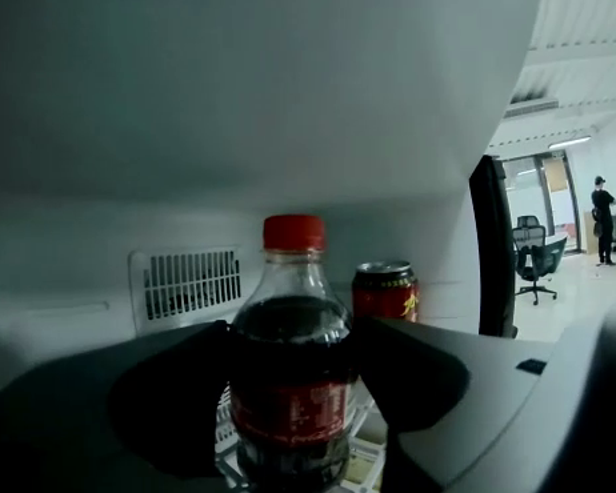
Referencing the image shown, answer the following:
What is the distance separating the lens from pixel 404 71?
6.9 centimetres

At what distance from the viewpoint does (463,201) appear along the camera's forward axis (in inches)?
7.74

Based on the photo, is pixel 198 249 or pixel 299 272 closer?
pixel 299 272

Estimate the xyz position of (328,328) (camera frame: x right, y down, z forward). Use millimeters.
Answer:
(11, 42, 102)

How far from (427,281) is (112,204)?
1.042ft

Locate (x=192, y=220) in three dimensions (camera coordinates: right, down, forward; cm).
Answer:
(-12.1, -2.5, 19.0)

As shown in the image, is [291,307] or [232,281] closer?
[291,307]

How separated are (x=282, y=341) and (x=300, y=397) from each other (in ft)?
0.103

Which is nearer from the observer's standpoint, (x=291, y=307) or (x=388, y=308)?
(x=291, y=307)

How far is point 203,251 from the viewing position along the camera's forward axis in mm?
202

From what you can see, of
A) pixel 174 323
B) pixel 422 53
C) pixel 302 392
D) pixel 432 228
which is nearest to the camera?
pixel 422 53

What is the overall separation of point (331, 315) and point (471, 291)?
0.199 m

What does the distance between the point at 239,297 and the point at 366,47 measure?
0.838ft

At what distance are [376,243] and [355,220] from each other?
38 millimetres

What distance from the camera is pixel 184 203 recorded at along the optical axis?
0.567 feet

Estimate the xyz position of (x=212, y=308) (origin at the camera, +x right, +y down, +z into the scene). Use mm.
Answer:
(-104, 71, 207)

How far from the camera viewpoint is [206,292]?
202 millimetres

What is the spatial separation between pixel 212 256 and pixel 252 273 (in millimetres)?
63

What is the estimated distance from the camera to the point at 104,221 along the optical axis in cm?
11.8

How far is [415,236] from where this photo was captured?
216 mm

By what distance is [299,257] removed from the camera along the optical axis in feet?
0.341

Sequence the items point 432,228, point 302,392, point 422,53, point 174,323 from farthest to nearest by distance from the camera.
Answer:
point 432,228
point 174,323
point 302,392
point 422,53

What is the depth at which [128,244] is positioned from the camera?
136 mm
